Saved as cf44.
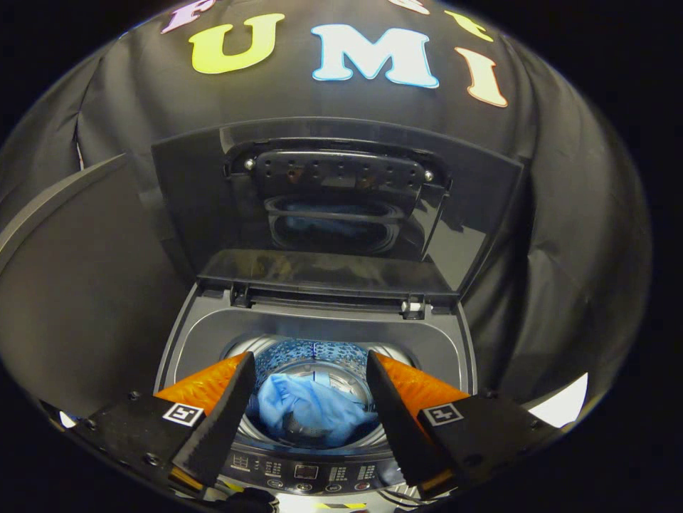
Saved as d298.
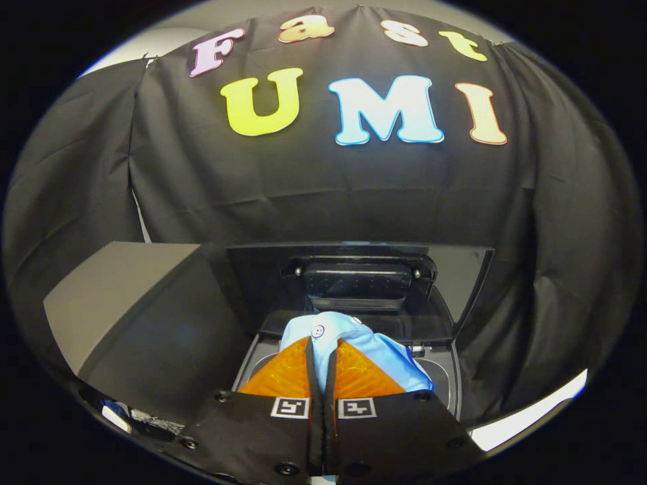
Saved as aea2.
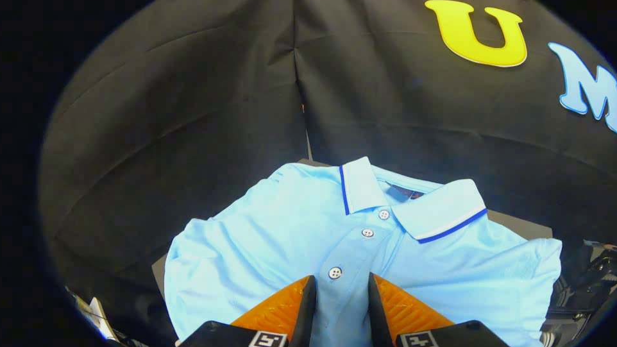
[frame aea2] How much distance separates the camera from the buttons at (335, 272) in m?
0.132 metres
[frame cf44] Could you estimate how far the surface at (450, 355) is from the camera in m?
0.257 metres
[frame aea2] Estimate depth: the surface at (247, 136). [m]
0.676 metres
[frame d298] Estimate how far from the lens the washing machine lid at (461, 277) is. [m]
0.268 metres
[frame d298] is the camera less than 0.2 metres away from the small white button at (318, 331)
yes
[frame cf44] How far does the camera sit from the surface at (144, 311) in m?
0.206 metres
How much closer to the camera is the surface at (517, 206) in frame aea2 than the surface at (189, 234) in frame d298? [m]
0.378 metres
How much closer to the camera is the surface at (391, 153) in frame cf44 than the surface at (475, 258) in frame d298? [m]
0.064 metres
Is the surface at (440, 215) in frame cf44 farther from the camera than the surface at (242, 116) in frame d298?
no
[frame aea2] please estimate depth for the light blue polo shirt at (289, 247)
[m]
0.173 metres
